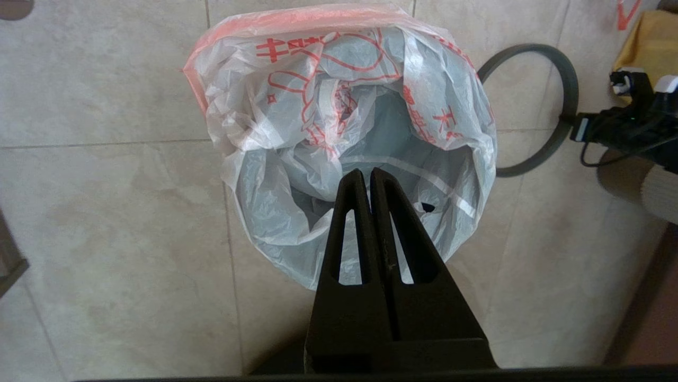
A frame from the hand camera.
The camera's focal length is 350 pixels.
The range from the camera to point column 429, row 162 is 0.410 m.
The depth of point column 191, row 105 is 0.503 m.
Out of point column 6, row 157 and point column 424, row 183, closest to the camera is point column 424, row 183.
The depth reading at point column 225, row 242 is 0.601 m.
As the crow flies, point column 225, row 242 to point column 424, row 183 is 0.374 m.
